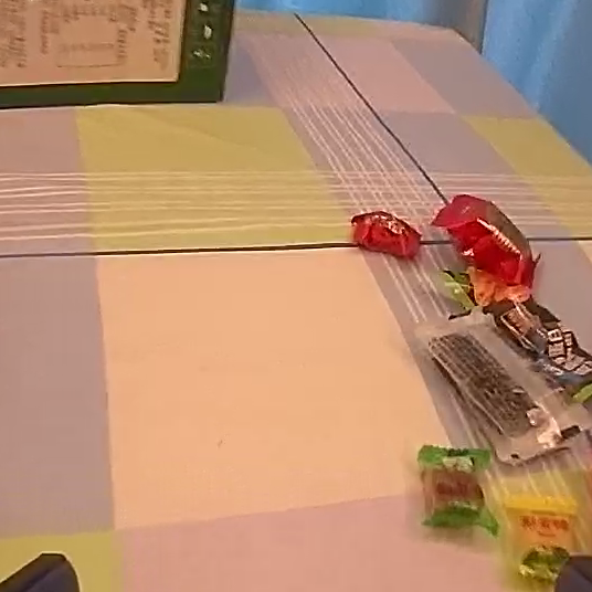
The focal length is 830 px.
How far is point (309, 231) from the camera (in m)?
0.469
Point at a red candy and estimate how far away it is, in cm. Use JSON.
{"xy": [380, 232], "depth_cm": 45.8}
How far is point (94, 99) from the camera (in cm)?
54.3
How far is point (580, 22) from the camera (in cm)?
87.3
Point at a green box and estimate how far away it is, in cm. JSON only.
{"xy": [104, 2], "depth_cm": 49.9}
